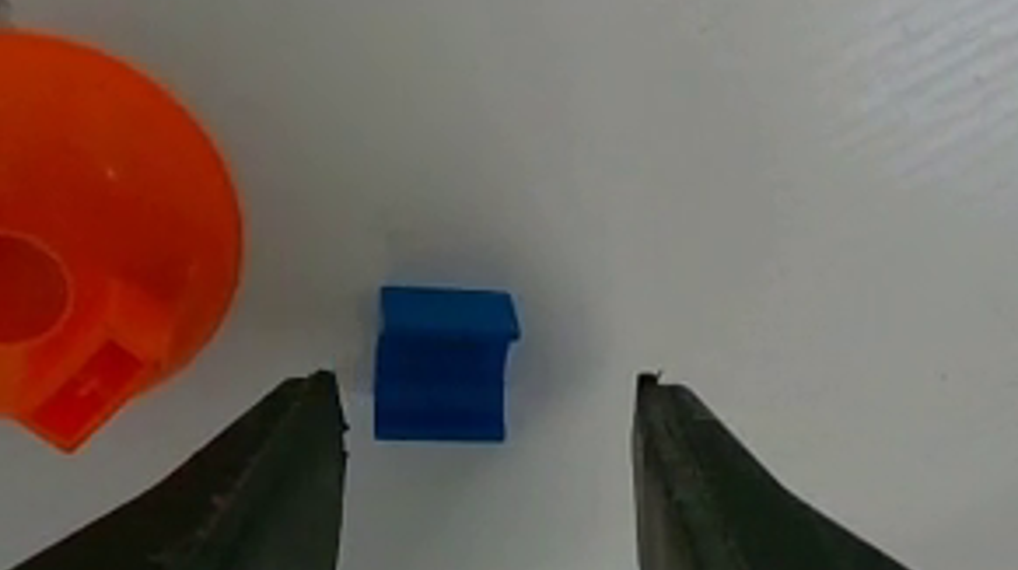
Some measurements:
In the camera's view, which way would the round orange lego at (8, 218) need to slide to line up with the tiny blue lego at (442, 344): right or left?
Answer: right
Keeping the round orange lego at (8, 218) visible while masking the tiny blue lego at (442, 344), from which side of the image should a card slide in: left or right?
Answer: right
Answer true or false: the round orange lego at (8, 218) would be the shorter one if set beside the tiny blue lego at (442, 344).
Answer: false
